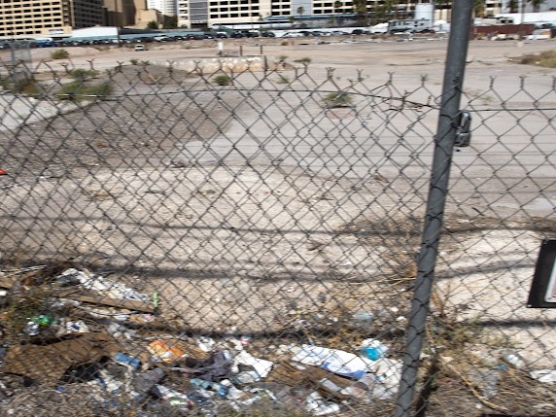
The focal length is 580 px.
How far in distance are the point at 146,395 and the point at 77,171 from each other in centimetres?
506

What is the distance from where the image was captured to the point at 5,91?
3.36m

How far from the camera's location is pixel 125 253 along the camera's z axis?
4750 mm

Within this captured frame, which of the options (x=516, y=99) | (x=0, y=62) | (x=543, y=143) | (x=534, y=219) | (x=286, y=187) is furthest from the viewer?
(x=516, y=99)

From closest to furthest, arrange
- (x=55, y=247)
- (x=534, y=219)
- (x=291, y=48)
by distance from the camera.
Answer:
(x=55, y=247) → (x=534, y=219) → (x=291, y=48)

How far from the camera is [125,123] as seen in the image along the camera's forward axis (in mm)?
9627

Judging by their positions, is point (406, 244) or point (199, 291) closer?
point (199, 291)

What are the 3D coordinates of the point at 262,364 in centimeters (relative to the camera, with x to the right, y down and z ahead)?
(-10, 90, 337)

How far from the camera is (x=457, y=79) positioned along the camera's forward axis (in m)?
1.66

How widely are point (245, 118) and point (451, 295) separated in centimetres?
922

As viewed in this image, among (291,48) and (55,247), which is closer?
(55,247)

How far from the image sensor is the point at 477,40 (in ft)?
203

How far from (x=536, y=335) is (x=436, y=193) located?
228cm

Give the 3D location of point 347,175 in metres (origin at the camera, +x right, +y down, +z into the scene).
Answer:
(0.82, -0.41, 7.44)

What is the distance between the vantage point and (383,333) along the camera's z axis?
3.65m

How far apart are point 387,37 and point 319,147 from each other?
3013 inches

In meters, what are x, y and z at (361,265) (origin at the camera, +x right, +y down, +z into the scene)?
(0.61, 0.44, 4.63)

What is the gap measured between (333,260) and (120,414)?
8.06 ft

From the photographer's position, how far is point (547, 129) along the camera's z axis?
11.1 metres

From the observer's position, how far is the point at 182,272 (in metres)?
4.49

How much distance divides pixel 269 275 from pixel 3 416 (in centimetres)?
226

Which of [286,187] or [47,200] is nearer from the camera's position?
[47,200]

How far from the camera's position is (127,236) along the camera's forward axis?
504cm
